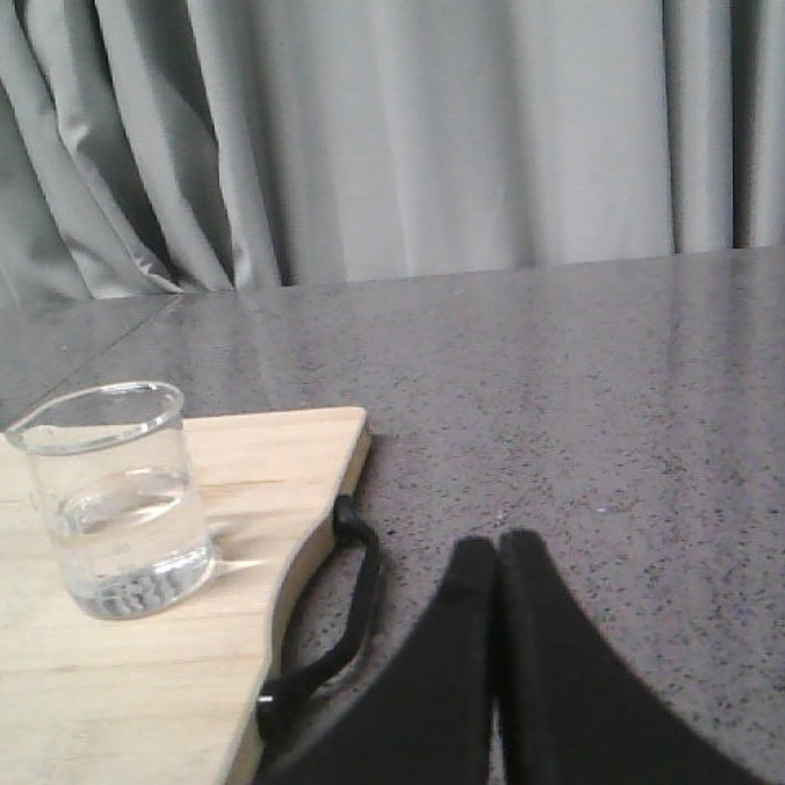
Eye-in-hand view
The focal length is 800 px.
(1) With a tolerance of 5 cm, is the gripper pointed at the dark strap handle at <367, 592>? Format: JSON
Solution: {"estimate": false}
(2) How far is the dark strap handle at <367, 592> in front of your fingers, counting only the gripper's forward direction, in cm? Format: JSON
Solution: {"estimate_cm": 12.5}
